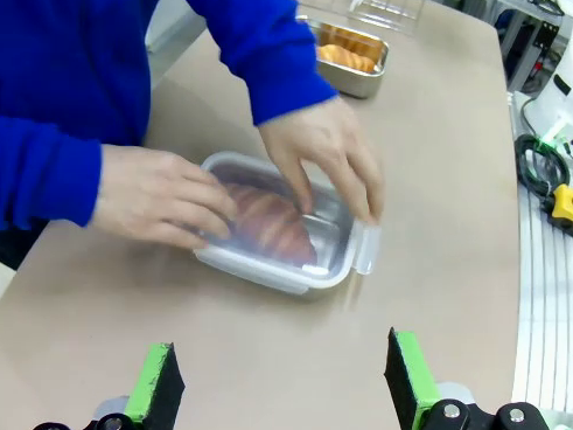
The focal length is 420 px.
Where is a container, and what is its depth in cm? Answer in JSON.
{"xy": [346, 244], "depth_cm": 47.7}
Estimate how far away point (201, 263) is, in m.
0.475
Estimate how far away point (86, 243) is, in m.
0.472
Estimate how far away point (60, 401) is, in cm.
36.9
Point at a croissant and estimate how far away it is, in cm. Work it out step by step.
Position in the image: (270, 227)
Endpoints: (261, 253), (279, 195)
Span in the image = sqrt((279 - 261)^2 + (253 - 195)^2) = 61 px
Actual span: about 7.1 cm
Depth = focal length * actual span / span in the image = 420 * 7.1 / 61 = 48.9 cm
